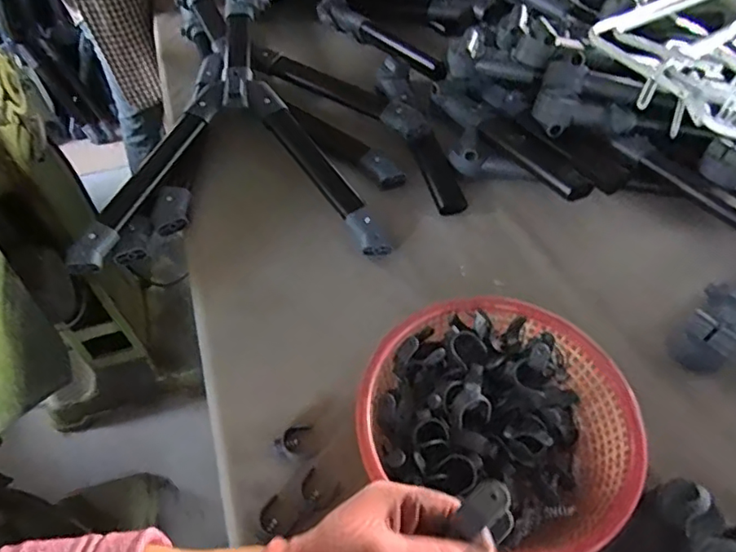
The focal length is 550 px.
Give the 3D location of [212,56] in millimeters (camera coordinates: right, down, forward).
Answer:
(-304, -427, 1059)

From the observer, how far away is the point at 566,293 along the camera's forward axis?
833 millimetres

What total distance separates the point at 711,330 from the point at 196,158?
819 mm

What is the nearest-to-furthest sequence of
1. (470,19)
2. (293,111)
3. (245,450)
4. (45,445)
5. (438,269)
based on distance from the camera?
(245,450) < (438,269) < (293,111) < (470,19) < (45,445)

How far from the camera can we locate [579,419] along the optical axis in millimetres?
674

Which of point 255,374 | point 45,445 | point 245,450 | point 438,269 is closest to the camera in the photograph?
point 245,450

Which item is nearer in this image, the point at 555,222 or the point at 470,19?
the point at 555,222

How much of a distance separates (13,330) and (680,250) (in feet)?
3.263

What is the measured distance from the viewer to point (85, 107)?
2094mm

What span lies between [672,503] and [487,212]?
19.60 inches

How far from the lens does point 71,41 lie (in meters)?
1.986

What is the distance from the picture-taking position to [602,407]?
0.654 metres

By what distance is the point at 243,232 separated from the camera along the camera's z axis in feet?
2.910

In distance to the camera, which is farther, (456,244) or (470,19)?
(470,19)

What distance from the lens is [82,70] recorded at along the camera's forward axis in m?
2.033

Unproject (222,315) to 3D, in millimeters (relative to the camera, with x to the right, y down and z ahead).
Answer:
(-221, 61, 826)

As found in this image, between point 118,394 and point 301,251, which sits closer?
point 301,251

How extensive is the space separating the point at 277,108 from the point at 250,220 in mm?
220

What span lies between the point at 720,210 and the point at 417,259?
0.468 meters

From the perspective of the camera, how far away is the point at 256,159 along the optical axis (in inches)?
36.86

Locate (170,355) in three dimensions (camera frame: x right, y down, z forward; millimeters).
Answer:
(-526, 211, 1440)

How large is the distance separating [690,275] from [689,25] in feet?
1.852

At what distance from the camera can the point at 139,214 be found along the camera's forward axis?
88.3 cm
